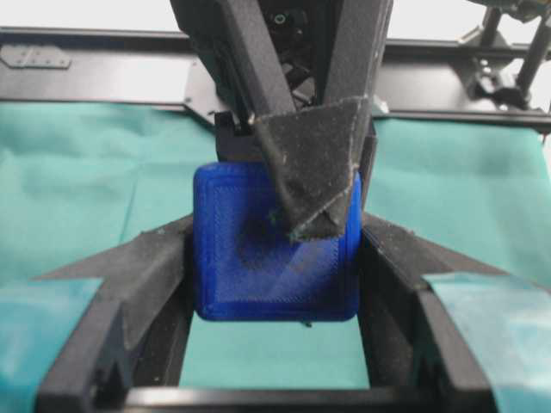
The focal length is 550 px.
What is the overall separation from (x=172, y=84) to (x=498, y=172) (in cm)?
42.0

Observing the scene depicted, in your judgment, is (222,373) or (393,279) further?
(222,373)

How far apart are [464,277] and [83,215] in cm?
50.9

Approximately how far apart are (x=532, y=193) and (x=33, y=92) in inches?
24.37

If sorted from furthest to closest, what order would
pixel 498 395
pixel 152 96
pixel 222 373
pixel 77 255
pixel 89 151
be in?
1. pixel 152 96
2. pixel 89 151
3. pixel 77 255
4. pixel 222 373
5. pixel 498 395

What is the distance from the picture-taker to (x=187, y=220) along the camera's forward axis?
0.499 ft

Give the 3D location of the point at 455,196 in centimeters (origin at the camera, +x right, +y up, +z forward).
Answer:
(20.6, 0.7, 59.8)

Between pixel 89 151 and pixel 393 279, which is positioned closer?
pixel 393 279

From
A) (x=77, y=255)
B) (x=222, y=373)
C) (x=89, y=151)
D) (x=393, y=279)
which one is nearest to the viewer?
(x=393, y=279)

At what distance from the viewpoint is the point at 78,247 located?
53.4 cm

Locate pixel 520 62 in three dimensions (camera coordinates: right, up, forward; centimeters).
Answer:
(36.6, 20.3, 78.5)

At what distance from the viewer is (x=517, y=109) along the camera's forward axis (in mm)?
700

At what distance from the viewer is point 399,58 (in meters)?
0.781

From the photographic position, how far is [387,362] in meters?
0.128

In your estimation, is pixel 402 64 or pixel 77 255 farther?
pixel 402 64

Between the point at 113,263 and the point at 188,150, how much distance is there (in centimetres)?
52.8

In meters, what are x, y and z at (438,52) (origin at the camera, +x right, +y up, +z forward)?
(0.248, 0.216, 0.786)

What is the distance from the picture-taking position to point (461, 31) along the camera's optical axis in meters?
0.842

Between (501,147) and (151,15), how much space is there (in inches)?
21.45

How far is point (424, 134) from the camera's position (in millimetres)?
655

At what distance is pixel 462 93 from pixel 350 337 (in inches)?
16.15

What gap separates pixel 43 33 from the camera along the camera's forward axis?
2.542ft

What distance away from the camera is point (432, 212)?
58.1 cm
